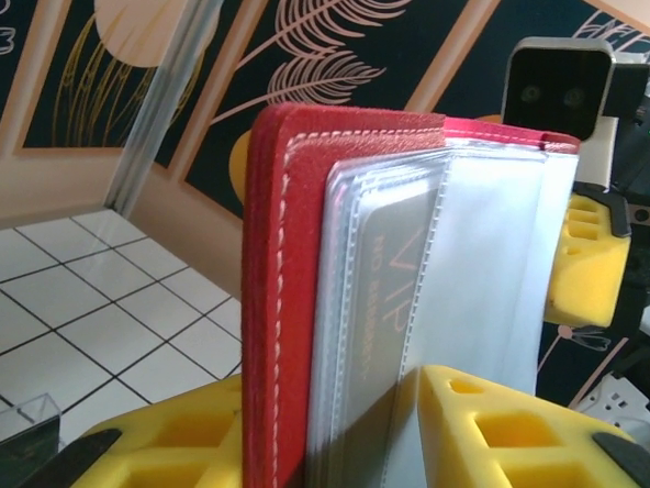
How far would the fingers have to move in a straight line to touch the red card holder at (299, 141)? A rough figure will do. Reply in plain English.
Straight-line range from the fingertips to the red card holder at (299, 141): 6cm.
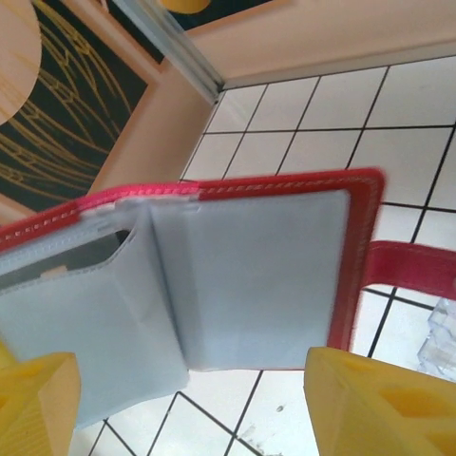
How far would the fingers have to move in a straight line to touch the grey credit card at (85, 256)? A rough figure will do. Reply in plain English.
Straight-line range from the fingertips to the grey credit card at (85, 256): 5cm.
